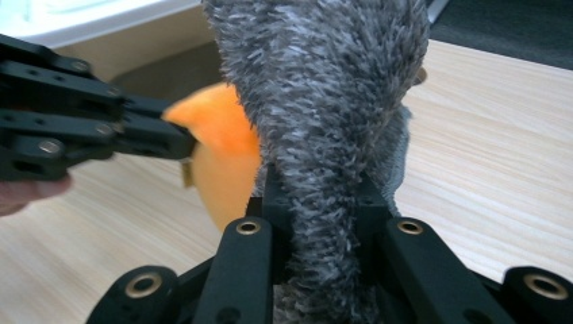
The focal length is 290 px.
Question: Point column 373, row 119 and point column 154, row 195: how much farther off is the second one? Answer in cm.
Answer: 20.3 cm

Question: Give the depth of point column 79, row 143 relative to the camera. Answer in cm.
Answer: 13.0 cm

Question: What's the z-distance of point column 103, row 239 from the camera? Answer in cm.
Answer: 25.6 cm

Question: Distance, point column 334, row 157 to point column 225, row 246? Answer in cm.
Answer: 3.4 cm

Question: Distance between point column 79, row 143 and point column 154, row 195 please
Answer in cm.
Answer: 15.8 cm

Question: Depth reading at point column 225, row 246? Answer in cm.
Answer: 6.2 cm

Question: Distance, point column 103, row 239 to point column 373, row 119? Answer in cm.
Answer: 26.8 cm

